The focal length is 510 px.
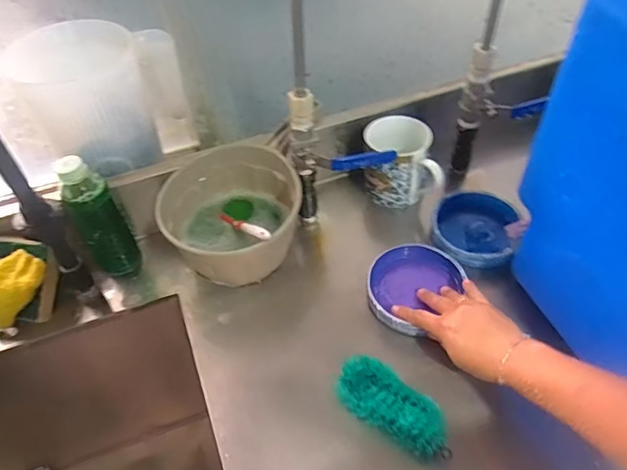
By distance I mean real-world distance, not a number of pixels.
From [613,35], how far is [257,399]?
480 millimetres

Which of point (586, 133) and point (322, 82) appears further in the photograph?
point (322, 82)

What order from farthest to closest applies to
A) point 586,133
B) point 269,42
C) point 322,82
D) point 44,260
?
1. point 322,82
2. point 269,42
3. point 44,260
4. point 586,133

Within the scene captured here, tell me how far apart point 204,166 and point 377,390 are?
1.174 ft

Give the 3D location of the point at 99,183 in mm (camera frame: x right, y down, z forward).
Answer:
(-253, -60, 609)

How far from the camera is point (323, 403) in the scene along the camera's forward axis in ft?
1.852

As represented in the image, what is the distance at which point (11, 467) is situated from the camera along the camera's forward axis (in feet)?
3.342

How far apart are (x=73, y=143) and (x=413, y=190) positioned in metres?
0.447

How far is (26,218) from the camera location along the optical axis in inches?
22.15

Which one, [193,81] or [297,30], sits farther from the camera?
[193,81]

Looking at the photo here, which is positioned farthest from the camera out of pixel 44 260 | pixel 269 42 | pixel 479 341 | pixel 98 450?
pixel 98 450

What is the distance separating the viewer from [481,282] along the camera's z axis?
695 millimetres

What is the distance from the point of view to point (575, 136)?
1.500ft

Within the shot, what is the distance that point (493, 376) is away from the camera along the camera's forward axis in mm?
507

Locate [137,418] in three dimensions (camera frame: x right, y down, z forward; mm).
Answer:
(-348, 361, 1007)

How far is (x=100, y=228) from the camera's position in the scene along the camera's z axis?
64.0 centimetres

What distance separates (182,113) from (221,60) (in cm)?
9.1

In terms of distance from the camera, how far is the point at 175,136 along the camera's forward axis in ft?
2.691

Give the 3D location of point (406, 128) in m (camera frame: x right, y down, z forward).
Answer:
(0.130, -0.150, 0.719)

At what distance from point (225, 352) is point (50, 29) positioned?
44.9cm

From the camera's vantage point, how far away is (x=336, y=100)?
815mm

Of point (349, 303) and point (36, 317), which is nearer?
point (36, 317)

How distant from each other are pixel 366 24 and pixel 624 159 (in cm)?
48.1
